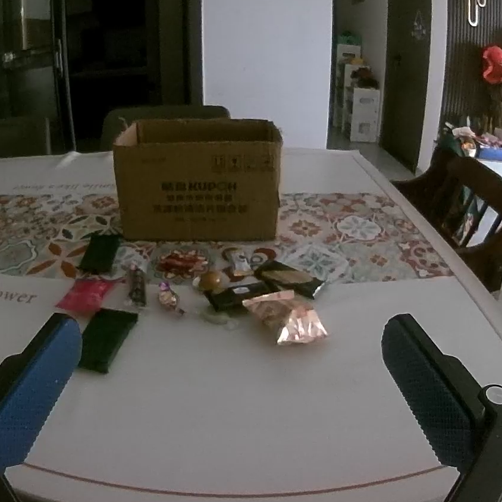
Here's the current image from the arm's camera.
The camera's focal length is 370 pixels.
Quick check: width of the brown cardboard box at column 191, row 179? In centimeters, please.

22.4 cm

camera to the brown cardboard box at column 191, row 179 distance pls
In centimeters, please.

48.9 cm

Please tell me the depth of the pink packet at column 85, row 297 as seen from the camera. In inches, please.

15.1 in

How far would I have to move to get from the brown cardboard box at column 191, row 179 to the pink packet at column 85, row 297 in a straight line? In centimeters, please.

20.7 cm

